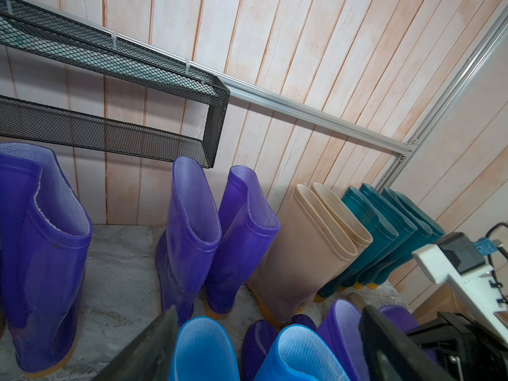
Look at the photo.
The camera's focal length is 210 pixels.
Along the approach axis, how far is the beige boot at pixel <313, 250> ahead of the jaws? No need to be exact.
=> About 218 mm
Side of the purple rain boot at pixel <247, 217> with respect to the end effector: left or right?
=> Left
How much do the fingers need to go left or right to get in line with the beige boot at pixel <313, 250>? No need to be exact.
=> Right 75 mm
how far forward along the gripper's axis is the purple rain boot at pixel <247, 217> relative to the finger tips
No need to be exact.
=> About 189 mm
